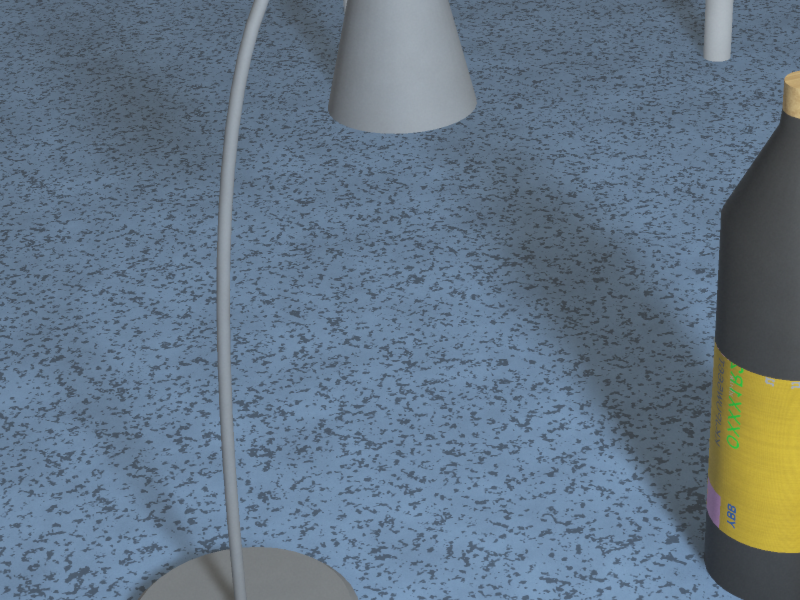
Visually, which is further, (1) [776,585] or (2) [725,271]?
(1) [776,585]

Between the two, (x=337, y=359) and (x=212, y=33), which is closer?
(x=337, y=359)

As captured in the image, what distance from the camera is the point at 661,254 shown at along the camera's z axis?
4.570 feet

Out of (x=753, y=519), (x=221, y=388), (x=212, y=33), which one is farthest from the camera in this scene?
(x=212, y=33)

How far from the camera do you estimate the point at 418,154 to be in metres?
1.59

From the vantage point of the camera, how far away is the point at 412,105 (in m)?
0.91

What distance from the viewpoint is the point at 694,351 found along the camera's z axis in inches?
49.42

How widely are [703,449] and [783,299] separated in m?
0.26

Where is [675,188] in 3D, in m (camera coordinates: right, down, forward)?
(0.243, -0.098, 1.502)

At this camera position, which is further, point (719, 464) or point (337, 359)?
point (337, 359)

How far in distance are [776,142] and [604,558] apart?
292 mm

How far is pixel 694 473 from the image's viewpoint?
1.12m

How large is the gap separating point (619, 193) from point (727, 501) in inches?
21.90

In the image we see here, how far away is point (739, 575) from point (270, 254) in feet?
1.85

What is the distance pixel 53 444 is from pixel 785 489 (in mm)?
511

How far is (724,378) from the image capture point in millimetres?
953

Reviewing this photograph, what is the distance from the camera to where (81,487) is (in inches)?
44.75

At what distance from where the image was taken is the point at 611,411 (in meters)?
1.19

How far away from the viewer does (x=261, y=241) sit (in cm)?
144.7

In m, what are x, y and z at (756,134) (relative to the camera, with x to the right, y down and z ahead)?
(0.334, -0.155, 1.597)

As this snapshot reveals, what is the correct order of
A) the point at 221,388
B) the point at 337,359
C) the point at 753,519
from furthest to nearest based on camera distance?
the point at 337,359 → the point at 753,519 → the point at 221,388

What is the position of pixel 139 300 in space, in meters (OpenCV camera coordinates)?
(-0.209, 0.000, 1.364)

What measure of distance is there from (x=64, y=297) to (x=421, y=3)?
0.58m
